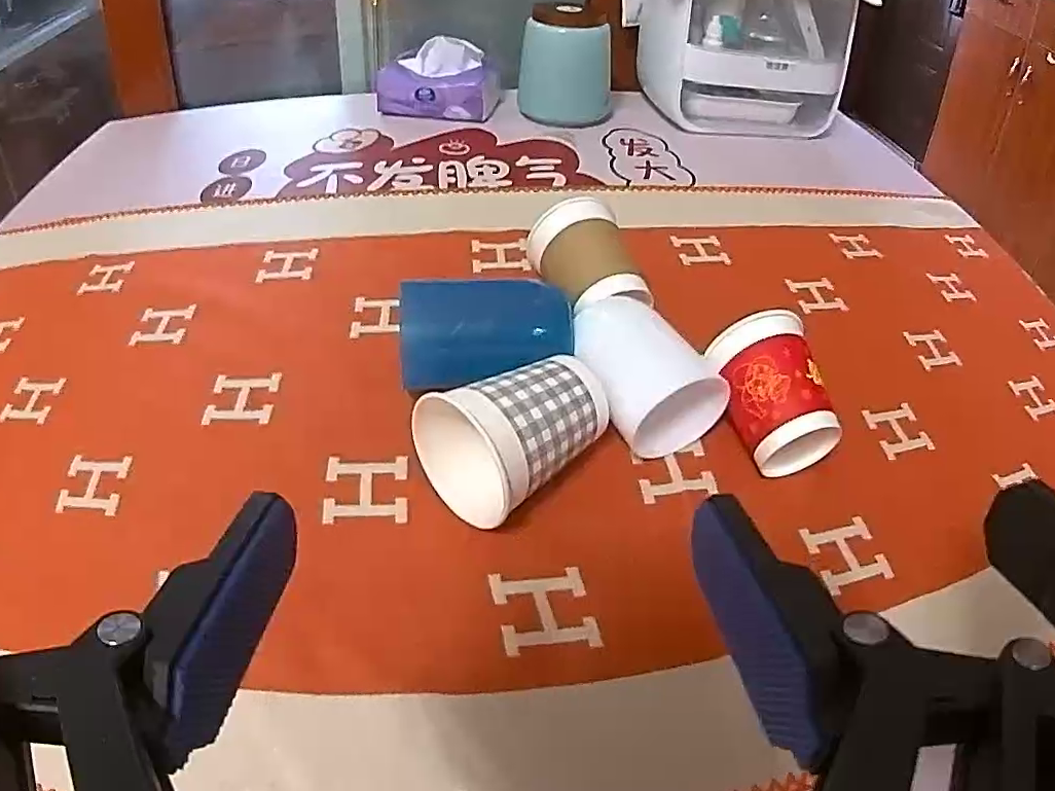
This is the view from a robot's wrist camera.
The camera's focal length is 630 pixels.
Q: If you scatter-plot the objects' pixel coordinates on matplotlib's default y-up axes without inverting them, which of the red cup at 784,418 or the brown cup at 578,251 is plotted lower?
A: the brown cup
Q: If we keep only the pixel columns to the left of the blue cup at 464,330's center, is the red cup at 784,418's center kept?
A: no
Q: Asked which side of the brown cup at 578,251 the red cup at 784,418 is on, which answer would be the truth, left or right?
A: right
